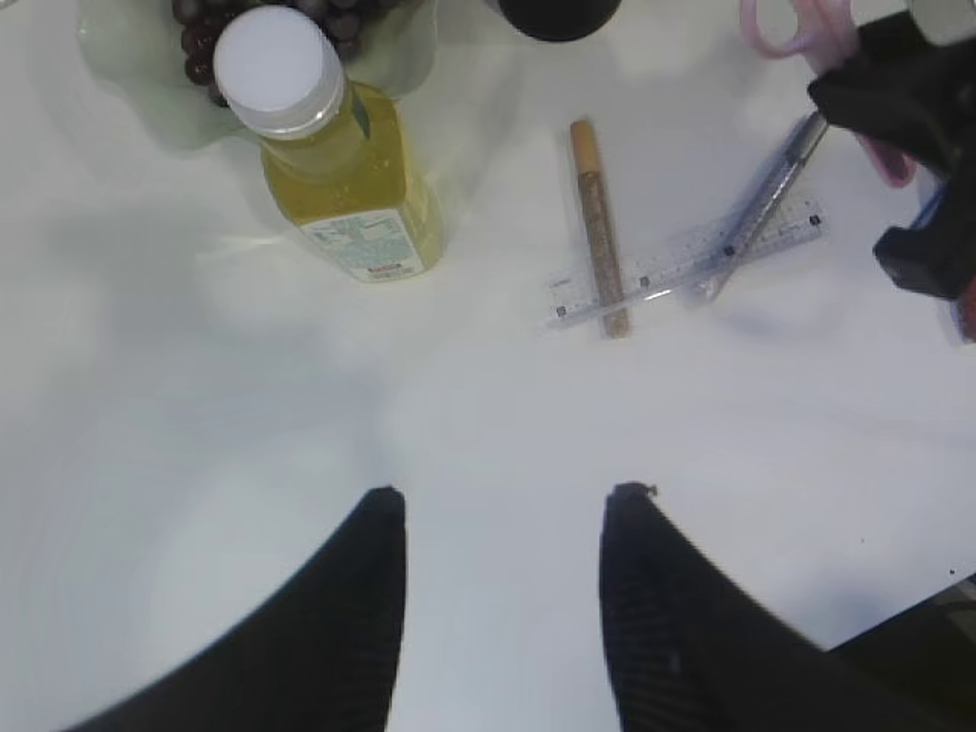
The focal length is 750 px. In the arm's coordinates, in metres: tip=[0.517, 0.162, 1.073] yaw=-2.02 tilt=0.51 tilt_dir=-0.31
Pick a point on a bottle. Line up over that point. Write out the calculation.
Bottle: pixel (343, 179)
Where the gripper would land: (536, 473)
Error right in the picture ≈ -0.075 m
Error up in the picture ≈ 0.120 m
Picture right, in the arm's axes = (cos(yaw), sin(yaw)) = (cos(-2.02), sin(-2.02)) = (-0.434, -0.901)
Picture up, in the arm's axes = (-sin(yaw), cos(yaw)) = (0.901, -0.434)
Move = error right · picture right + error up · picture up = -0.075 · (-0.434, -0.901) + 0.120 · (0.901, -0.434) = (0.141, 0.015) m
Target = tip + move = (0.517, 0.162) + (0.141, 0.015) = (0.658, 0.177) m
Distance to move = √(0.141² + 0.015²) = 0.142 m
Lined up before moving (within 0.02 m)? 0.142 ≥ 0.02, so no
